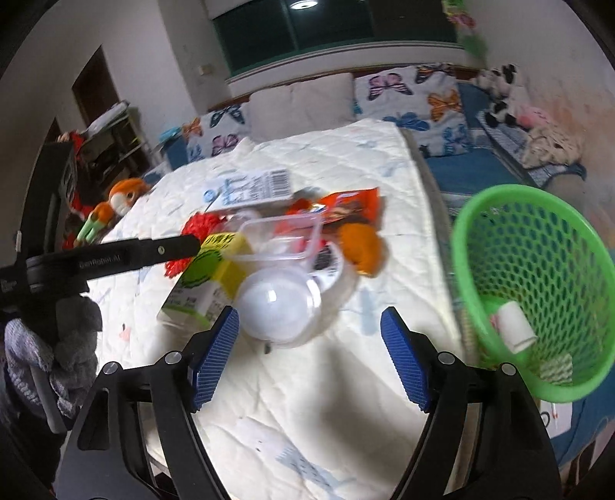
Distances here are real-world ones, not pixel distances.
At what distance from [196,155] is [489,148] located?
1.706 meters

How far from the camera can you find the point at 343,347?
164 mm

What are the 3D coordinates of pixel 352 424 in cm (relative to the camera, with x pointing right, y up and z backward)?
(2.8, -11.4, -12.0)

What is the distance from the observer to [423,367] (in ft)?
0.224

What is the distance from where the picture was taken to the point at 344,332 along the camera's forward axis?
6.81 inches

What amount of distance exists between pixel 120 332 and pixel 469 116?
60.09 inches

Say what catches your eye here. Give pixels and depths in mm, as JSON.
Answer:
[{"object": "green basket", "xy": [499, 231], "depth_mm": 256}]

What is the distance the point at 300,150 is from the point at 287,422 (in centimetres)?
48.4

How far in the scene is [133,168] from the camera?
67.55 inches

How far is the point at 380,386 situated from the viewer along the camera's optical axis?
5.32 inches

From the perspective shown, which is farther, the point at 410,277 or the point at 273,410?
the point at 410,277

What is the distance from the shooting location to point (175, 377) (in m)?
0.062

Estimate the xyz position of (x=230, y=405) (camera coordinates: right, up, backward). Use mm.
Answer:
(-60, -121, -145)

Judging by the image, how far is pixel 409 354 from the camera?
0.078 m

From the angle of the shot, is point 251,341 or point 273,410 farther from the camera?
point 251,341

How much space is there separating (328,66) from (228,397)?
207.3cm

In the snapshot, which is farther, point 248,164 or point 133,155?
point 133,155

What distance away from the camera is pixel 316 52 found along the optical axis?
4.676ft
